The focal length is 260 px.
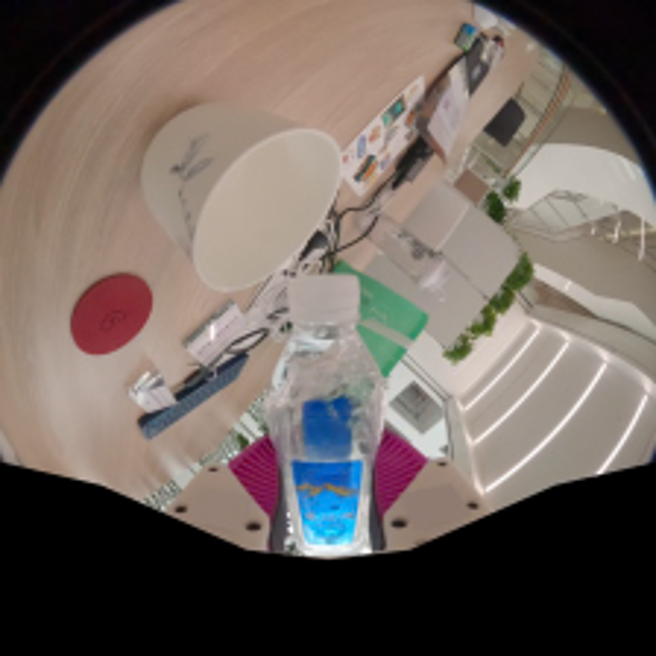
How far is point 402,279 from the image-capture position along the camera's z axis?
277.0cm

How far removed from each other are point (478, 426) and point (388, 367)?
21.325ft

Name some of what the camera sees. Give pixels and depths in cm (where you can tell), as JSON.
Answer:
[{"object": "clear plastic water bottle", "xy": [326, 411]}, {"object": "red disc", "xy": [112, 311], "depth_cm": 16.0}, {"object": "white cap", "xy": [320, 297]}]

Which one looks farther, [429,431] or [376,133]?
[429,431]

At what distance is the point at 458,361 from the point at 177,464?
3.061m

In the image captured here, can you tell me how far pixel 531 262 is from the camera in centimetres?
220.6

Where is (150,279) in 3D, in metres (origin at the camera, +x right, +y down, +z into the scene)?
(-0.158, -0.041, 0.183)

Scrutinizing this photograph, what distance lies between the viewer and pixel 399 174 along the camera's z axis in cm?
40.9

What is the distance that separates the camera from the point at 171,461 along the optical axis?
633 millimetres

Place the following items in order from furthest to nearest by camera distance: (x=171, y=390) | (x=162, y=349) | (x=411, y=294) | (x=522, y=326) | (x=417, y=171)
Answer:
1. (x=522, y=326)
2. (x=411, y=294)
3. (x=417, y=171)
4. (x=171, y=390)
5. (x=162, y=349)

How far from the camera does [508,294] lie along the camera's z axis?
8.067ft

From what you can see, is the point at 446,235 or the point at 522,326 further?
the point at 522,326

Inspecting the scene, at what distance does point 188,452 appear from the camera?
76.4cm

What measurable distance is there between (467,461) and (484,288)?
4013mm

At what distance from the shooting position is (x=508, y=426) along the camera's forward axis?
4.351 meters

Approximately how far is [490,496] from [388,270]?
460.6cm

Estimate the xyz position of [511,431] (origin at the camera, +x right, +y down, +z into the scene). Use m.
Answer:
(3.956, 2.305, 4.134)

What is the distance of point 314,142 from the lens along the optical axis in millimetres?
100
